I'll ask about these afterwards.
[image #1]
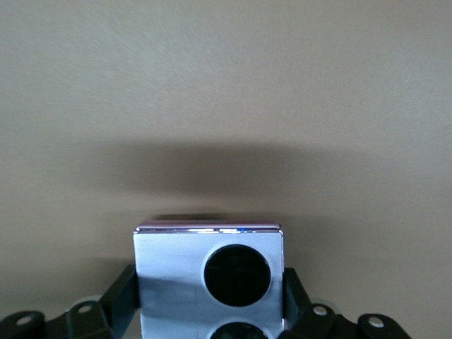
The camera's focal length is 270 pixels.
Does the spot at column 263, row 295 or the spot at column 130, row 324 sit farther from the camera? The spot at column 130, row 324
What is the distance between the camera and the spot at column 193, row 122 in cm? 15.2cm
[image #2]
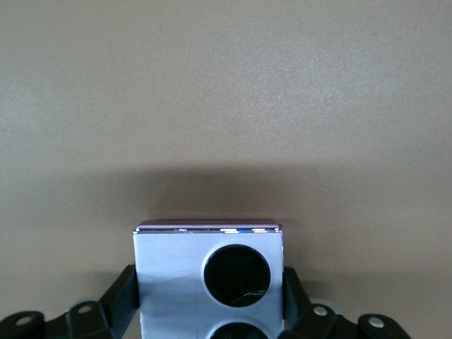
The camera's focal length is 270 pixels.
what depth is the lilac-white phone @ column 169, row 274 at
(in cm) 13.5cm
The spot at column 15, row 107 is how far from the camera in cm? 14.8cm
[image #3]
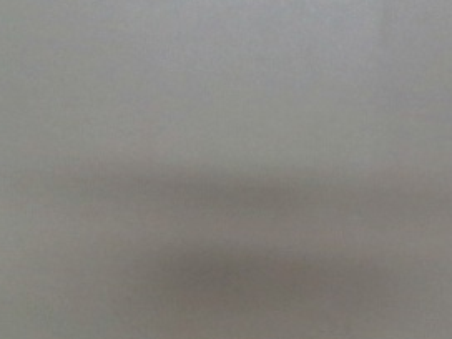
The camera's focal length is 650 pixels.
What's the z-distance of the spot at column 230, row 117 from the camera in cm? 56.4cm
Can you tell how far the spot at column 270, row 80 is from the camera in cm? 55.4cm
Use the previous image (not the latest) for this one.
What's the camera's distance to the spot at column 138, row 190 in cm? 14.7cm
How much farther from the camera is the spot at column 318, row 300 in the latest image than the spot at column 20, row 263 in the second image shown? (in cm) 43.3cm
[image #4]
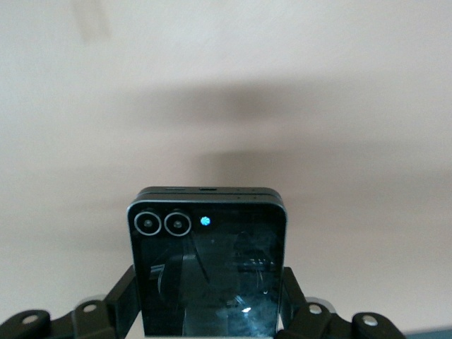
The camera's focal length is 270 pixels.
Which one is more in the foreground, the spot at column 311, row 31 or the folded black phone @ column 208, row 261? The folded black phone @ column 208, row 261
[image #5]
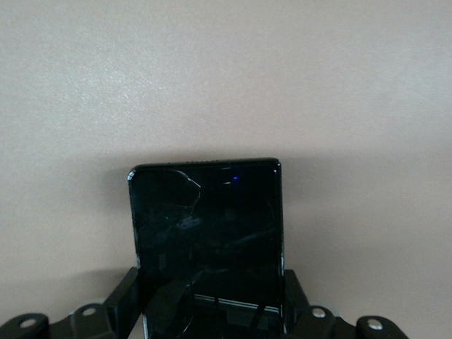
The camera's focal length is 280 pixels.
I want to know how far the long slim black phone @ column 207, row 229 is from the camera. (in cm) 12.8cm
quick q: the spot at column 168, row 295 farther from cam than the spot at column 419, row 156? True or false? False
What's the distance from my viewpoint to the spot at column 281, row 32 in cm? 15.3cm
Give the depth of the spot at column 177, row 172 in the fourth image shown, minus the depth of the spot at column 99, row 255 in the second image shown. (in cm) 8.3cm
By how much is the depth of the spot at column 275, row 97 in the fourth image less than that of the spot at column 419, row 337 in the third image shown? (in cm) 38.1cm
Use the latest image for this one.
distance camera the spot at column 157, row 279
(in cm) 13.3cm
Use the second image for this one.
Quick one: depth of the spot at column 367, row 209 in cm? 13.8cm
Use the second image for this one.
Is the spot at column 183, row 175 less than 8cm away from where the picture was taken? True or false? False
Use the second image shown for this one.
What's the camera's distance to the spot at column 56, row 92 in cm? 14.5cm
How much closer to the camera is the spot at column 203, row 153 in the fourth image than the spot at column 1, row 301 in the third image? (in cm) 39.3cm
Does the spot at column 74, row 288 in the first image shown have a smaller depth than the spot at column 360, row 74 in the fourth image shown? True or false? True
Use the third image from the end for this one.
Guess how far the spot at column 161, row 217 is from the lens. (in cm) 58.9cm
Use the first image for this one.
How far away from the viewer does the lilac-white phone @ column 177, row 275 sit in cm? 13.4cm
